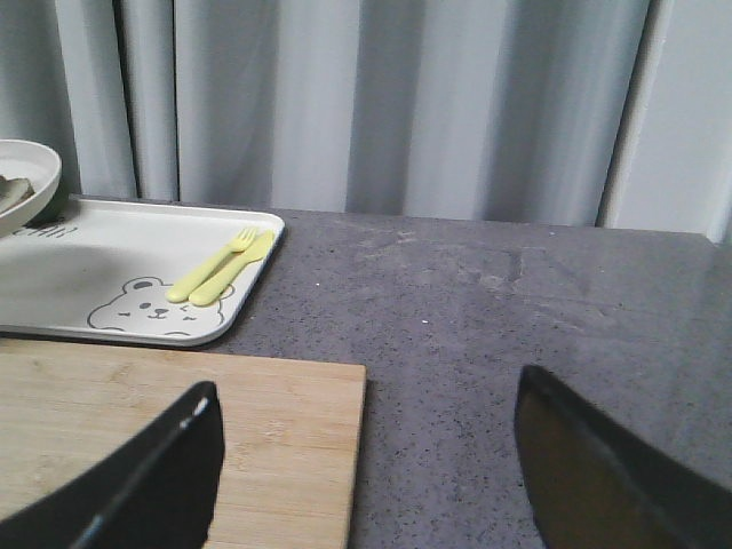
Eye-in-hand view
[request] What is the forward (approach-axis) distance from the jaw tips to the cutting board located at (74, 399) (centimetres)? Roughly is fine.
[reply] 22
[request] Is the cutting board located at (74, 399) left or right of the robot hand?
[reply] left
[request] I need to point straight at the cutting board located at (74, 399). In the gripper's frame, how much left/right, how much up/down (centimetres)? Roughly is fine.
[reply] 20 to the left / 15 down
